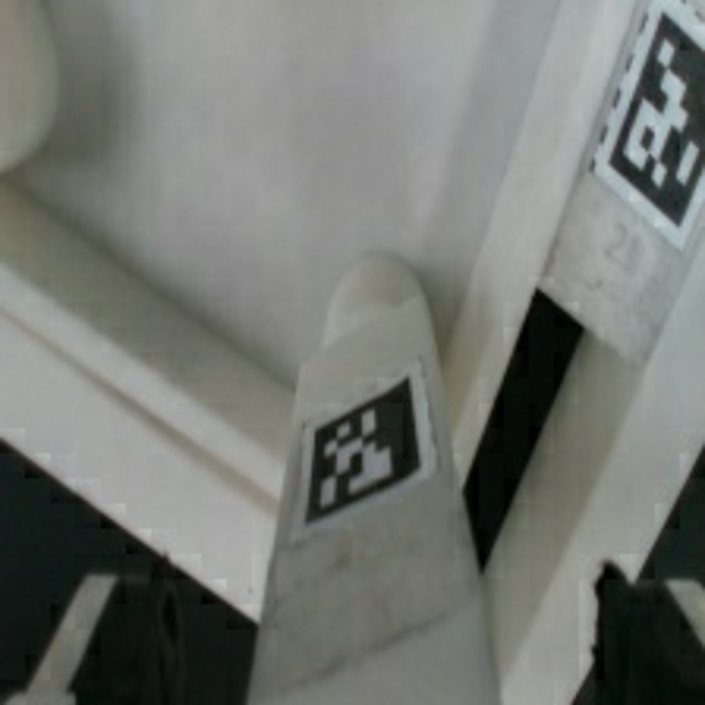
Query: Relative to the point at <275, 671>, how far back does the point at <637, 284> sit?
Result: Around 5.4 cm.
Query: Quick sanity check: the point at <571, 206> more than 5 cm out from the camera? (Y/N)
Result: Y.
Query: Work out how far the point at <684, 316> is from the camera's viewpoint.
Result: Around 12.0 cm.
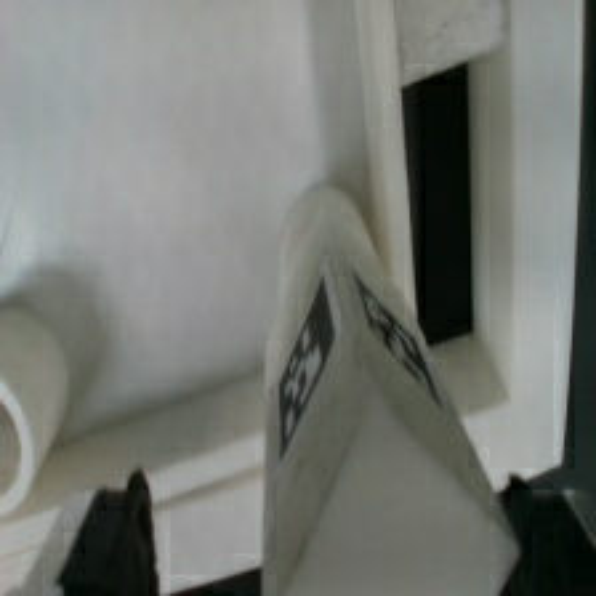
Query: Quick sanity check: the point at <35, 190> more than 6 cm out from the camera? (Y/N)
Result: Y.
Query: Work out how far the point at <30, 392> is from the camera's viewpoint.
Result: Around 14.2 cm.
